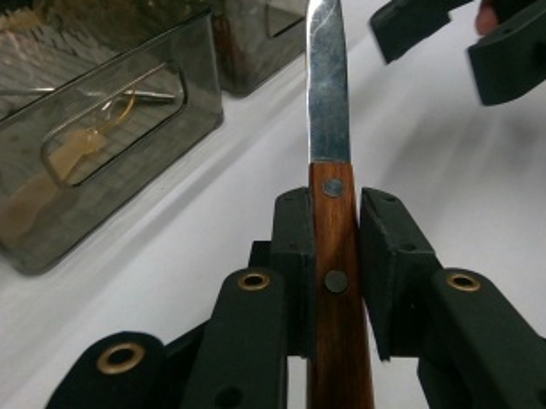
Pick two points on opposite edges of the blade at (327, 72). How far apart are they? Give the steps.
True span ≈ 1.2 cm
Endpoints: (307, 74), (346, 72)
Span in pixels = √((346 − 307)² + (74 − 72)²) = 39 px
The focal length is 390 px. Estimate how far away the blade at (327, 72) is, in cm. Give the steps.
Distance = focal length × true span / span in pixels = 390 × 1.2 / 39 = 12.0 cm
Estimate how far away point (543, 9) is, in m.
0.115
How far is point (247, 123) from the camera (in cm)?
26.7
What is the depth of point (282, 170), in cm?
23.7
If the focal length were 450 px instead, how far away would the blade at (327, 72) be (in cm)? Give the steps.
Distance = focal length × true span / span in pixels = 450 × 1.2 / 39 = 13.8 cm
